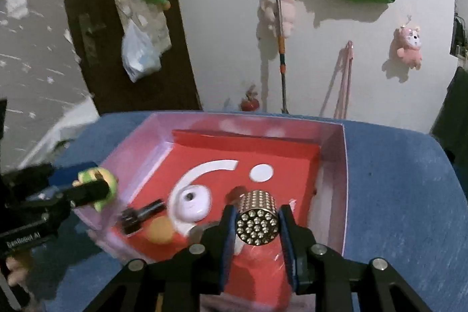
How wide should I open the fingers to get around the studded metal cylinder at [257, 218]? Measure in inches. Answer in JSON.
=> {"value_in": 0.9}
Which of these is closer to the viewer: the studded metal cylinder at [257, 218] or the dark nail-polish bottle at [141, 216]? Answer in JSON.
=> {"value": "studded metal cylinder"}
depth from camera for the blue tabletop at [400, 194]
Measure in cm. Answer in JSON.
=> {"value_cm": 23.4}
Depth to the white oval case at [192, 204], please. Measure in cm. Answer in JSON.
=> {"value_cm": 23.2}
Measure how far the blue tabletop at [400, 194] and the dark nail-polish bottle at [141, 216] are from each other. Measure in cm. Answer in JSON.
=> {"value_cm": 35.5}
